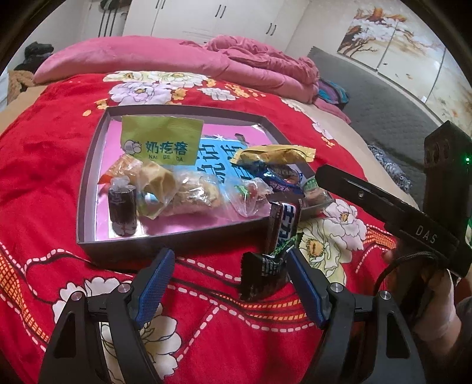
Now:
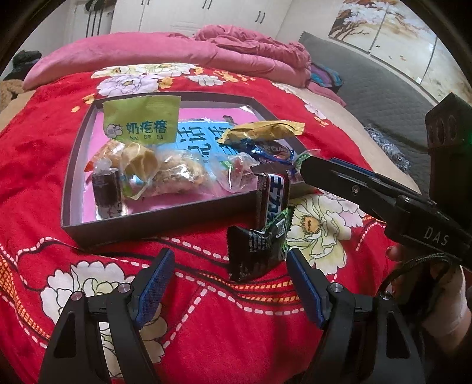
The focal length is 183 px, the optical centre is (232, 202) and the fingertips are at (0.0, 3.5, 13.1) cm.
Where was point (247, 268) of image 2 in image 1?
[257, 289]
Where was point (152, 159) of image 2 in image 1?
[170, 180]
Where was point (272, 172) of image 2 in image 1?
[286, 201]
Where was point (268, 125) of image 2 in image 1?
[281, 150]
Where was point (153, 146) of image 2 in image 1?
[171, 167]
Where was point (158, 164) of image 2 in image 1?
[176, 185]
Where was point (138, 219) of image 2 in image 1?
[155, 240]
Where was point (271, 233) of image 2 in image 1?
[282, 259]
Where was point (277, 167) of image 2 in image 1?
[290, 197]
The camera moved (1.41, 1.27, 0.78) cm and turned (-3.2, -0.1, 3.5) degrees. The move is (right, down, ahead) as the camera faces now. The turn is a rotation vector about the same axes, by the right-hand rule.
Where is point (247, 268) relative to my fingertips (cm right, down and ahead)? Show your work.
Same point in image 1: (257, 289)
Lens distortion: too large to triangulate
Depth ≈ 13.9 cm
Right of the camera ≈ 1.2 cm
Down from the camera ≈ 5.2 cm
From the fingertips = (right, down, depth) - fingertips = (1.2, 5.2, 13.9) - (0.0, 3.5, 13.1) = (1.2, 1.7, 0.8) cm
Between the fingers? no
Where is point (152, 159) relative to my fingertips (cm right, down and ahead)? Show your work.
Same point in image 1: (170, 180)
Lens distortion: too large to triangulate
Depth ≈ 14.1 cm
Right of the camera ≈ -6.8 cm
Down from the camera ≈ -3.6 cm
From the fingertips = (right, down, depth) - fingertips = (-6.8, -3.6, 14.1) - (0.0, 3.5, 13.1) = (-6.8, -7.1, 1.0) cm
Between the fingers? no
